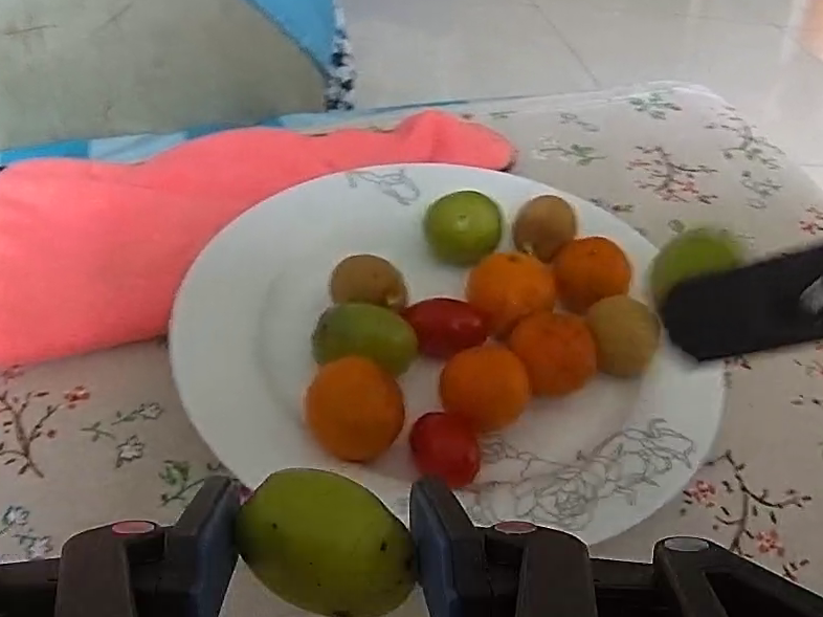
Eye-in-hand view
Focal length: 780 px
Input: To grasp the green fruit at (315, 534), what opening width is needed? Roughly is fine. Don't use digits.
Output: Thirty-three millimetres
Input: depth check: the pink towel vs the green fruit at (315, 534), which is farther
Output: The pink towel
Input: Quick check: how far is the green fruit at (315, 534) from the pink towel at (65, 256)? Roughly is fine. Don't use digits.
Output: Two hundred five millimetres
